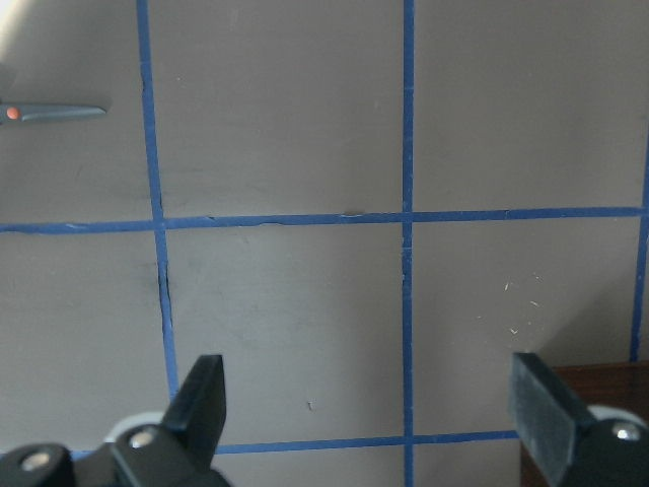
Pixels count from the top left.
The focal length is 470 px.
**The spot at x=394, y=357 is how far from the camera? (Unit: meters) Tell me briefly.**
Along the camera's viewing axis, the spot at x=394, y=357 is 0.482m out.

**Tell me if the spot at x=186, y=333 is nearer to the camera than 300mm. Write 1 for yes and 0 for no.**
0

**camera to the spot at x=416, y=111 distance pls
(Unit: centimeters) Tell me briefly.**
Seen from the camera, the spot at x=416, y=111 lies at a depth of 44.3cm.

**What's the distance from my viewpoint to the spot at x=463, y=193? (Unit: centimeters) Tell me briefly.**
The distance between the lens and the spot at x=463, y=193 is 45.7cm.

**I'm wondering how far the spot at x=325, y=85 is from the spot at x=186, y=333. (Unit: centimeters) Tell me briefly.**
The vector from the spot at x=186, y=333 to the spot at x=325, y=85 has a length of 27.4cm.

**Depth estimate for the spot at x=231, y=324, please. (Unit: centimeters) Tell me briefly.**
The spot at x=231, y=324 appears at a camera distance of 47.0cm.

